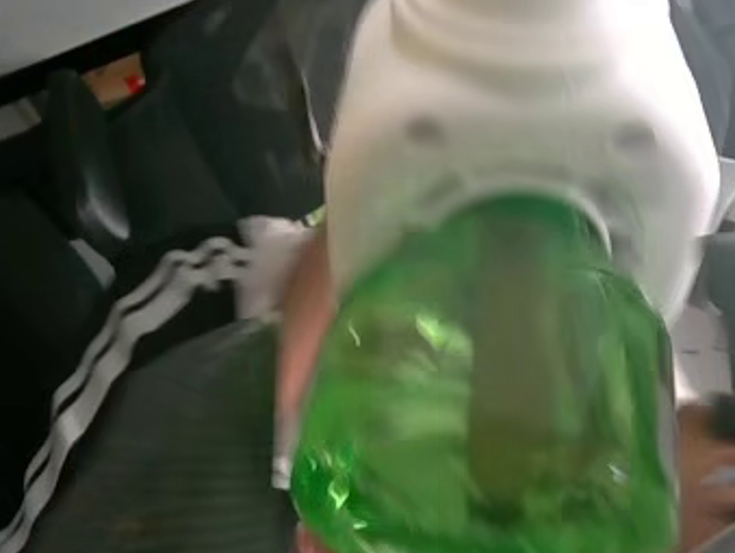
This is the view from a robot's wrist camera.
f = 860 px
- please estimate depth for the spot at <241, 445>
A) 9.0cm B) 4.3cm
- A)
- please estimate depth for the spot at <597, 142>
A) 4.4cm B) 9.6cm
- B)
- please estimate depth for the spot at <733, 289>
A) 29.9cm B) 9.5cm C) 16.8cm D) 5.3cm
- B)
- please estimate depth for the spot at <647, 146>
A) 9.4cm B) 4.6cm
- A)
